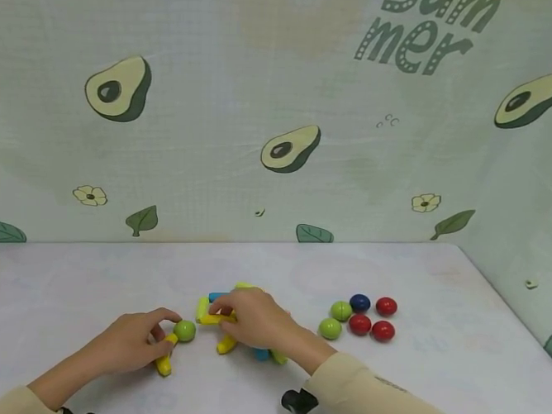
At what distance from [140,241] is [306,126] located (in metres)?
0.417

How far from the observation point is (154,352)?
0.478 metres

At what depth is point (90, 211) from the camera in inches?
26.66

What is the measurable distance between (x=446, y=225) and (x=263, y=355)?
50.6 centimetres

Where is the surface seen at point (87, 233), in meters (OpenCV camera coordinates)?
(-0.380, 0.059, 0.723)

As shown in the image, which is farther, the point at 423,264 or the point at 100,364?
the point at 423,264

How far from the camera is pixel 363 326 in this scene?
0.602 meters

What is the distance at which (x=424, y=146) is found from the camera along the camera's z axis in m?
0.675

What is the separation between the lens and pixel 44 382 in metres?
0.364

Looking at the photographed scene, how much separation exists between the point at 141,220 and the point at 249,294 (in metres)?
0.308

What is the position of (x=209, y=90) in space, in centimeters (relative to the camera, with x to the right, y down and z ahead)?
(-9.6, -18.1, 54.8)

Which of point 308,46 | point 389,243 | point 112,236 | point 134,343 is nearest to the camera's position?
point 134,343

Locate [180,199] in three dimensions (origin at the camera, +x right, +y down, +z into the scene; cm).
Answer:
(-17.4, -1.4, 68.0)

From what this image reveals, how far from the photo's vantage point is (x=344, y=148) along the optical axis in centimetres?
65.3

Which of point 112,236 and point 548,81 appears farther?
point 112,236

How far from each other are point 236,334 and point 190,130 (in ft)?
1.127

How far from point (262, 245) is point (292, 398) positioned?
0.384 m

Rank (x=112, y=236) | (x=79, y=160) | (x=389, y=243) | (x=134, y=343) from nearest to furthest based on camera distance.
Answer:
(x=134, y=343), (x=79, y=160), (x=112, y=236), (x=389, y=243)

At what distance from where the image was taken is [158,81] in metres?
0.524

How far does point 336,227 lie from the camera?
0.787 m

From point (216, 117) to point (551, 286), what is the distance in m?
0.595

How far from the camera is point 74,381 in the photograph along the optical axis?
378mm

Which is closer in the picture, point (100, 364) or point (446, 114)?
point (100, 364)
